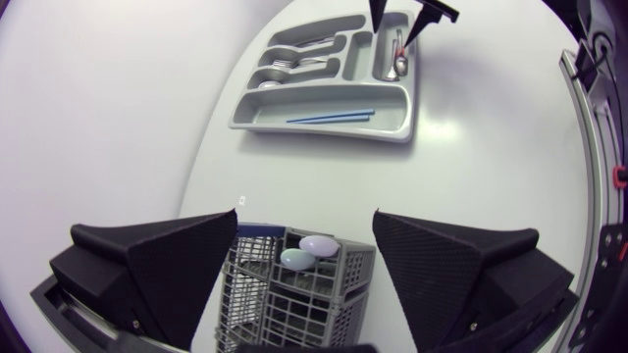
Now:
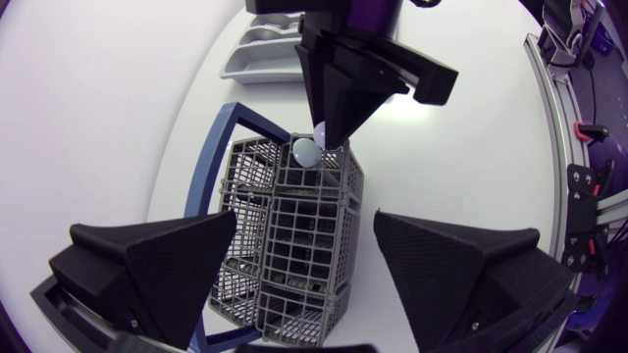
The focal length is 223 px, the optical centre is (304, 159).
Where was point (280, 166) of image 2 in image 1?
[274, 261]
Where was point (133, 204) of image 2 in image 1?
hidden
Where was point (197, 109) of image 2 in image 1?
[213, 156]
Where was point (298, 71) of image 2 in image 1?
[310, 126]
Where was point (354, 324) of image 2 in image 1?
out of view
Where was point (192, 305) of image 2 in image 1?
on the gripper
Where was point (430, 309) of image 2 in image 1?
on the gripper
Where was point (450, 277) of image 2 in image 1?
on the gripper
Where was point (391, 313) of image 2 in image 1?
out of view
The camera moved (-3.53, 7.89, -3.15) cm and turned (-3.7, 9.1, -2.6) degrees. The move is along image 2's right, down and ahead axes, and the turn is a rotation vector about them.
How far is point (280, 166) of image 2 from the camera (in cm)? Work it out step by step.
Same point in image 1: (274, 261)
Lens distortion: too large to triangulate
Depth ~ 22.9 cm
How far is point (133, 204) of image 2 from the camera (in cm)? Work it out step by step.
Same point in image 1: hidden, so can't triangulate
Depth ~ 46.7 cm
